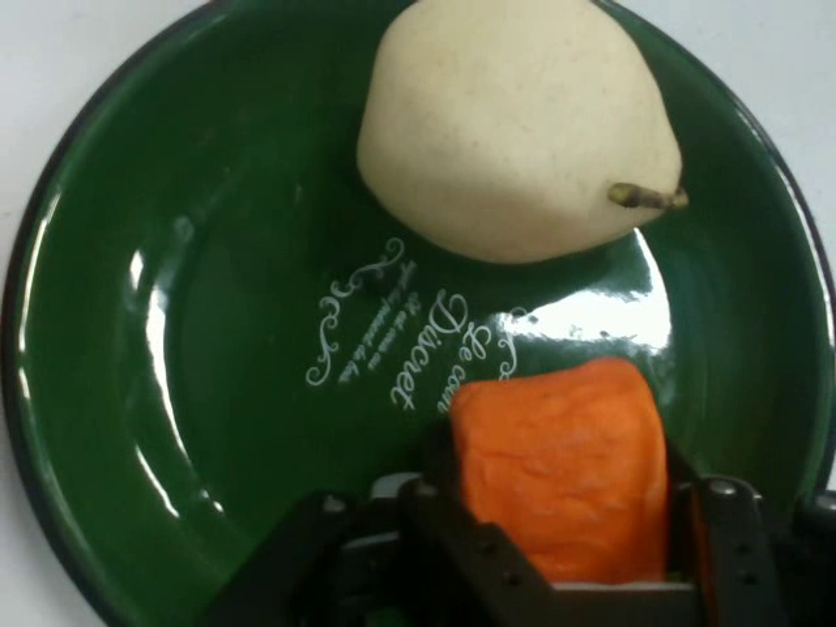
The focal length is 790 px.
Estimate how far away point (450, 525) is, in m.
0.116
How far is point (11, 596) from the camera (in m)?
0.211
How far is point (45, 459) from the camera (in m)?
0.190
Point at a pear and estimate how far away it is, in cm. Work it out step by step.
Position in the image: (510, 124)
Edge pixels: (359, 132), (673, 132)
Apparent size = 673 − 359 = 314 px
Real size ≈ 8.4 cm
Depth = focal length × real size / apparent size = 790 × 8.4 / 314 = 21.1 cm
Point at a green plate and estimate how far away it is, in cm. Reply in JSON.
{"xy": [197, 392], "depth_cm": 22.6}
